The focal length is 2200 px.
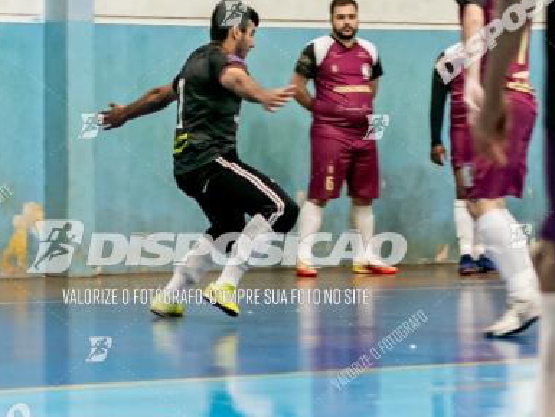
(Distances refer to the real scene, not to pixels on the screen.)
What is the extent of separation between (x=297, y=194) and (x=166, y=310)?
6905 millimetres

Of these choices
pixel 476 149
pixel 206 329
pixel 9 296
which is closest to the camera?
pixel 476 149

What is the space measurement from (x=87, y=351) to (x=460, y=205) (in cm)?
942

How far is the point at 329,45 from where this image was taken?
20506mm

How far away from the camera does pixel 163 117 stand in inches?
800

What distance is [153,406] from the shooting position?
30.5 feet

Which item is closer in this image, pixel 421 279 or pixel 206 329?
pixel 206 329

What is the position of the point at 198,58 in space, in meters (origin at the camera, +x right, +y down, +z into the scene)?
(-0.52, -0.98, 14.51)

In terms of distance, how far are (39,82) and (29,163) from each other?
28.9 inches

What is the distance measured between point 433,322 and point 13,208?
20.8 feet

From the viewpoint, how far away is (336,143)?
67.4ft

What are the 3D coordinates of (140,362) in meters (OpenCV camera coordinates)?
(-0.70, 0.79, 11.31)

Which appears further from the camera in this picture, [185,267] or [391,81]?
[391,81]

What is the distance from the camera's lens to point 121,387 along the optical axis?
10.1 meters

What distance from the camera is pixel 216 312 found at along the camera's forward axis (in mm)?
14973

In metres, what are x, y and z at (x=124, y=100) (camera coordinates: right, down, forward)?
(-1.39, -0.98, 20.03)

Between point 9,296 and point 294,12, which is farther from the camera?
point 294,12

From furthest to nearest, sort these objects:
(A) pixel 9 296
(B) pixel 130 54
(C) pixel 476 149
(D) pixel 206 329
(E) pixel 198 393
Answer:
(B) pixel 130 54 → (A) pixel 9 296 → (D) pixel 206 329 → (E) pixel 198 393 → (C) pixel 476 149

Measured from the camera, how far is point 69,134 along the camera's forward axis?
19480 millimetres

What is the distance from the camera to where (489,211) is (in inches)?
489

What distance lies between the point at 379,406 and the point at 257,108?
11.9 meters

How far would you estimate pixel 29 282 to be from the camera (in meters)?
18.9

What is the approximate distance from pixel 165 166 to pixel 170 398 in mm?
10757
